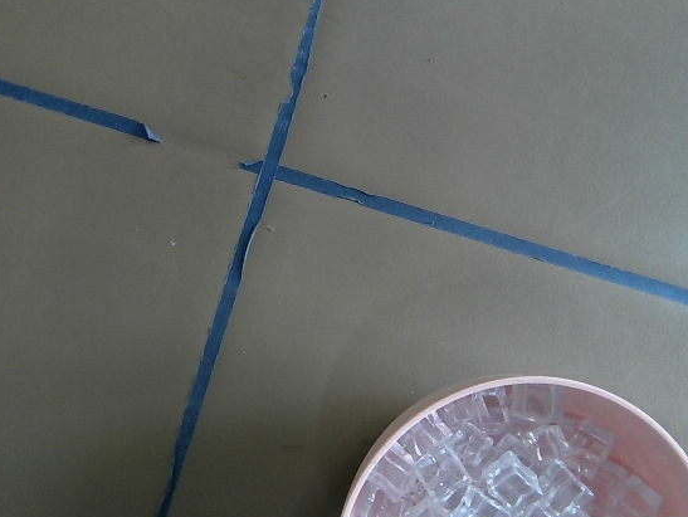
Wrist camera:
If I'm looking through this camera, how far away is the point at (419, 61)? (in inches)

Estimated at 15.2 inches.

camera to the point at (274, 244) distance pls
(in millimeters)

About 384 millimeters from the camera.

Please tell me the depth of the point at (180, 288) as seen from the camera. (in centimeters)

It's about 38.1 centimeters away.

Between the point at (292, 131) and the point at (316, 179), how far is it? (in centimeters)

roughly 3.5 centimeters

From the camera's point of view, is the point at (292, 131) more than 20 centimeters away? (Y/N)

Y

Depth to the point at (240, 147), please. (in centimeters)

Close to 38.1 centimeters.

